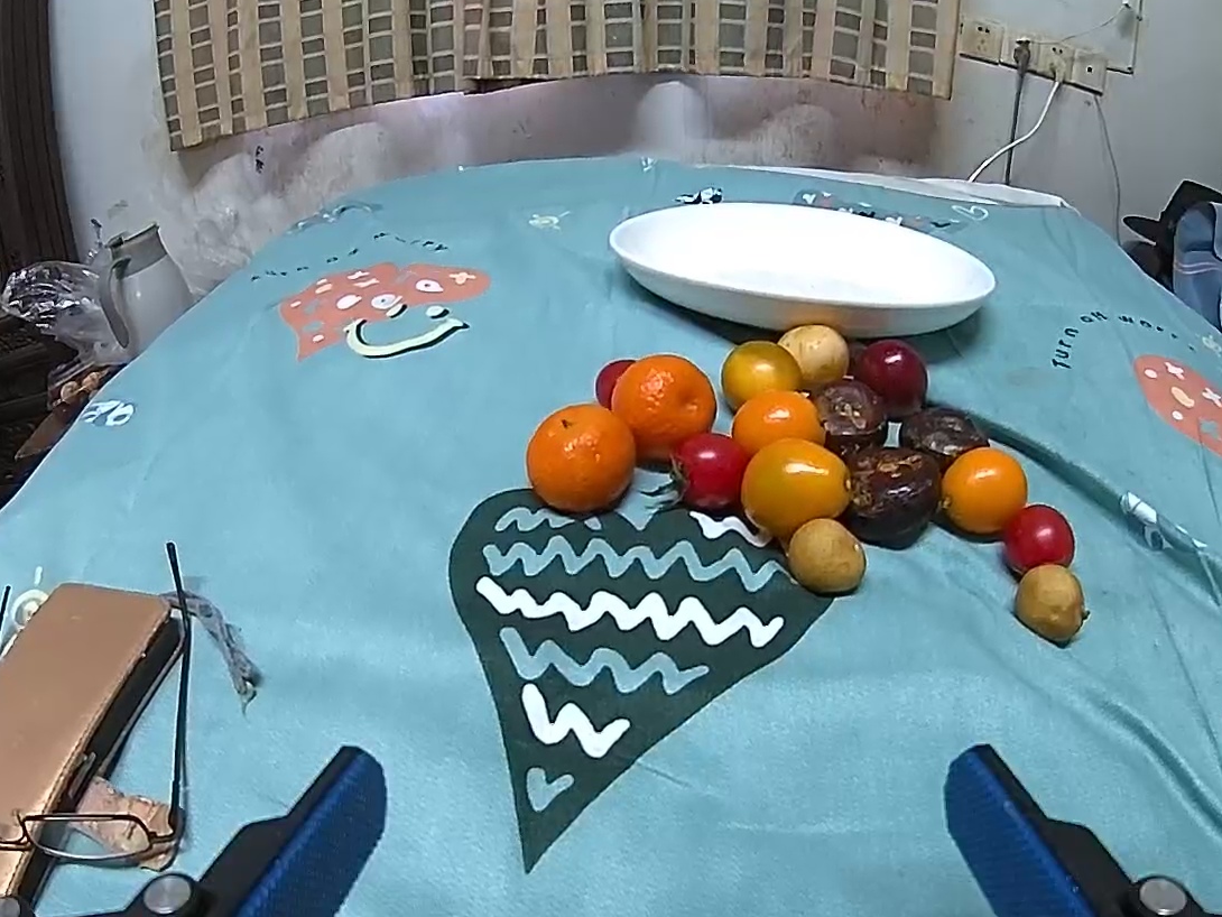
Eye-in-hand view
> Which appears later when sweeping across the photo from right to left, the yellow-orange tomato near (796, 482) or the small red tomato near (1039, 537)?
the yellow-orange tomato
> Turn the picture a full 360 degrees. Is the yellow-orange tomato near (796, 482) now to the left or right of the small red tomato near (1039, 537)?
left
